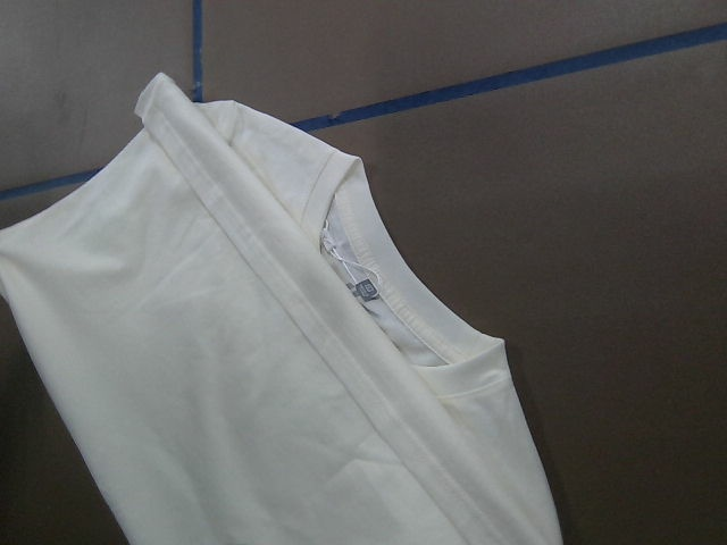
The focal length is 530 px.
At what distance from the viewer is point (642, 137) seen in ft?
1.024

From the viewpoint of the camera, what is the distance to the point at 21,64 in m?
0.562

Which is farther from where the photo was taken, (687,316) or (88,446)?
(88,446)

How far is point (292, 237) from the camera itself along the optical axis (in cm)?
38.5

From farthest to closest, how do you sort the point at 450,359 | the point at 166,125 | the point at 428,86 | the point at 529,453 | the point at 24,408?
the point at 24,408 → the point at 166,125 → the point at 428,86 → the point at 450,359 → the point at 529,453

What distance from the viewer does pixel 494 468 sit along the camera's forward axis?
0.318 meters

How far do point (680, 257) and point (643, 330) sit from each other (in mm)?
47

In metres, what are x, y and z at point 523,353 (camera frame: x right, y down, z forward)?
(0.097, 0.051, 0.324)

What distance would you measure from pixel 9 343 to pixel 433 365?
0.430 metres

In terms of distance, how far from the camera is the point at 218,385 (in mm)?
393

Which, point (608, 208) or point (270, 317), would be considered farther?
point (270, 317)

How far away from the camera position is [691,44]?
307 millimetres

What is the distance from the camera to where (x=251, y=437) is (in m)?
0.377

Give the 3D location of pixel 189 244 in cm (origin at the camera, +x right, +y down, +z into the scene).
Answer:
(-14.2, -2.1, 42.4)

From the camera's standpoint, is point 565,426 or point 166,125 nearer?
point 565,426

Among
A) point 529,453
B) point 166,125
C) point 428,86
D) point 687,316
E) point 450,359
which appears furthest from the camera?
point 166,125

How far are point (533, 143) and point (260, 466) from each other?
287mm

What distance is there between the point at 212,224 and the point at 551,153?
0.841 feet

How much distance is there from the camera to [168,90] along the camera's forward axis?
1.511ft

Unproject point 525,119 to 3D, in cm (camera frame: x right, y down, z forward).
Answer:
(10.4, -9.8, 34.1)

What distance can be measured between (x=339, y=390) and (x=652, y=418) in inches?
7.46

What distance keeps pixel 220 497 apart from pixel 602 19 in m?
0.412

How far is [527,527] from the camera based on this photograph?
0.305 meters
